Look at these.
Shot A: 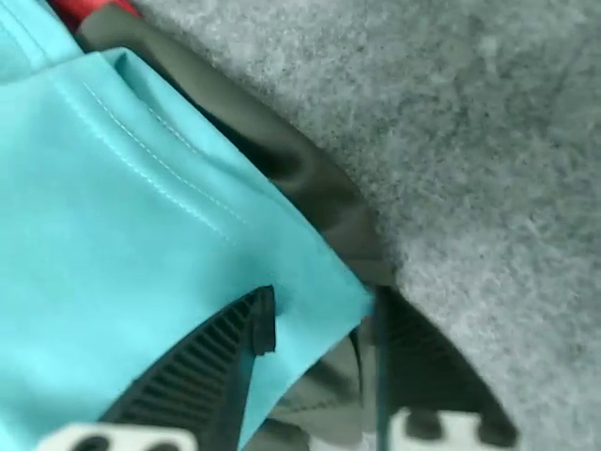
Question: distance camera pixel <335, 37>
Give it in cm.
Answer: 14.1

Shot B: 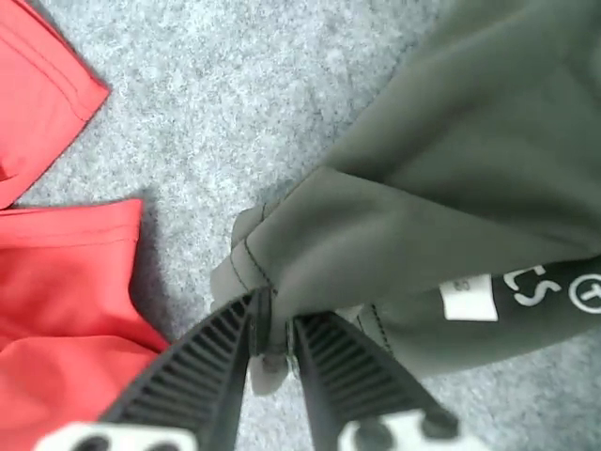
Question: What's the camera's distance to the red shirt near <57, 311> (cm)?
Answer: 19.6

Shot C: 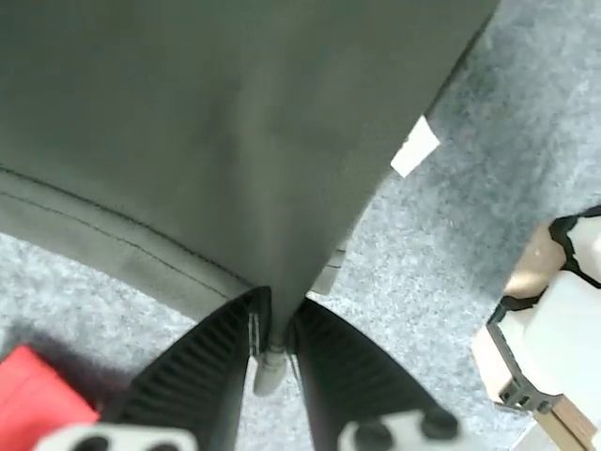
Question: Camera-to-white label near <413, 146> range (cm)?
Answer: 16.6

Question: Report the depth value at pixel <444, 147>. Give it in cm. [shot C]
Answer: 16.9

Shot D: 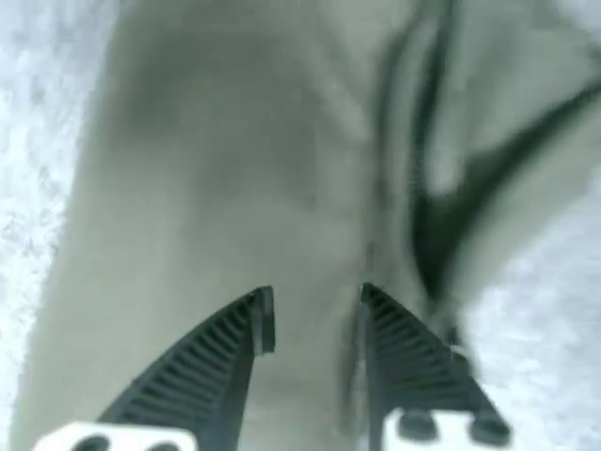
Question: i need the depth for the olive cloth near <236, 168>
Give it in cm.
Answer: 16.6

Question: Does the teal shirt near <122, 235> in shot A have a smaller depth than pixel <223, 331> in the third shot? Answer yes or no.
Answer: No

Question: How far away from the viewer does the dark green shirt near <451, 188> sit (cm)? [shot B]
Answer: 14.1

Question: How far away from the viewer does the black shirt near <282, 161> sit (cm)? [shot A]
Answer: 14.1

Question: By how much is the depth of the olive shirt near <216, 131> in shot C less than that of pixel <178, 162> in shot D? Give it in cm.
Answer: 3.0

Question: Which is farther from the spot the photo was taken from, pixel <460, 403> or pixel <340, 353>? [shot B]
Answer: pixel <460, 403>

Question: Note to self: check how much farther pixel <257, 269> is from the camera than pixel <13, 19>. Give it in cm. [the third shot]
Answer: 3.7

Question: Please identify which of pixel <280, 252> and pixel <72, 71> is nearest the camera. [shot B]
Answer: pixel <280, 252>

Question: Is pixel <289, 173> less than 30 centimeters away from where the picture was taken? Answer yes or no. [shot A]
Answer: Yes

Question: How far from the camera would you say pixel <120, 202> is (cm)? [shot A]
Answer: 13.8

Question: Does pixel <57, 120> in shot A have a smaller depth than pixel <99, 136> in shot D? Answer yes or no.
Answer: Yes

